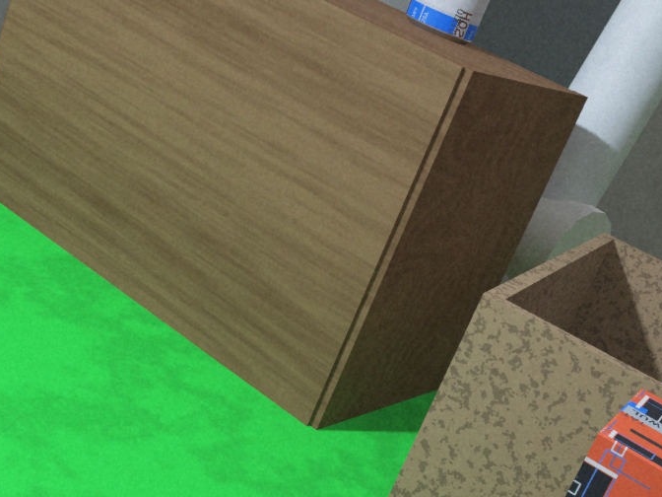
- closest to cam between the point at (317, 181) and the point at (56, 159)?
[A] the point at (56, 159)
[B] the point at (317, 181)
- B
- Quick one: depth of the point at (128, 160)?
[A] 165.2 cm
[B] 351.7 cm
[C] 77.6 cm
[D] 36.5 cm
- C
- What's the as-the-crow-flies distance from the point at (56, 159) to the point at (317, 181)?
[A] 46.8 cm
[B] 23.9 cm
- B
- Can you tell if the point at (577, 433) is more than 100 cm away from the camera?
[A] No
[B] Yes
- A
